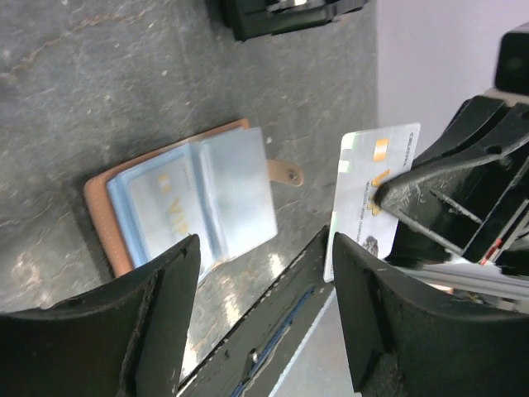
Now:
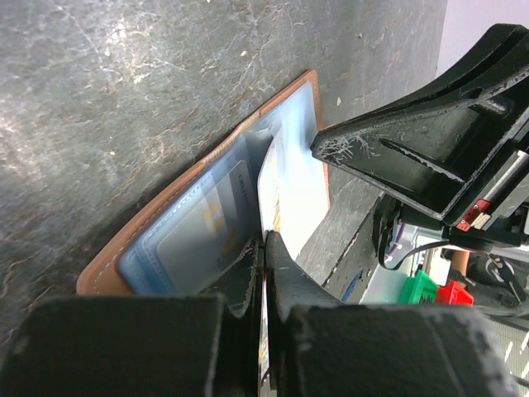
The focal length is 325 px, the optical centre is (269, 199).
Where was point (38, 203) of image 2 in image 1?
[69, 164]
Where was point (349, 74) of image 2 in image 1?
[277, 123]
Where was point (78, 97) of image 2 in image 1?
[92, 116]
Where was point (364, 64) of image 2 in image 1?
[290, 117]
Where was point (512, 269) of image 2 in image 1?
hidden
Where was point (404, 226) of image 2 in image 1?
hidden
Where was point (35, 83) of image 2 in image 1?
[74, 108]
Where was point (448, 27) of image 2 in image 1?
[382, 96]
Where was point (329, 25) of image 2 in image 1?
[254, 89]
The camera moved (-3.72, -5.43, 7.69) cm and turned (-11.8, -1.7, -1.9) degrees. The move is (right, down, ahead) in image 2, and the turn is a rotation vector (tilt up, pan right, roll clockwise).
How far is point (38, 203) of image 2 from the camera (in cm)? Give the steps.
In image 1: (69, 164)
Lens distortion: small
Without the rotation = (69, 164) rotated by (11.8, 1.7, 1.9) degrees = (76, 88)
Parallax in y = 88 - 203 = -115 px
Pixels from centre = 88 - 199 = -111 px
Depth = (focal length * move down - pixels from centre * move ahead) / parallax = (325 * (-5.43) - (-111) * 7.69) / (-115) = (-1764.75 - (-853.59)) / (-115) = -911.16 / (-115) = 7.9 cm
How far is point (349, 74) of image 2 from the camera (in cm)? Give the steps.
In image 1: (277, 123)
Lens distortion: small
Without the rotation = (277, 123) rotated by (11.8, 1.7, 1.9) degrees = (292, 48)
Parallax in x = 292 - 349 = -57 px
Pixels from centre = 292 - 269 = 23 px
Depth = (focal length * move right - pixels from centre * move ahead) / parallax = (325 * (-3.72) - 23 * 7.69) / (-57) = (-1209 - 176.87) / (-57) = -1385.87 / (-57) = 24.3 cm
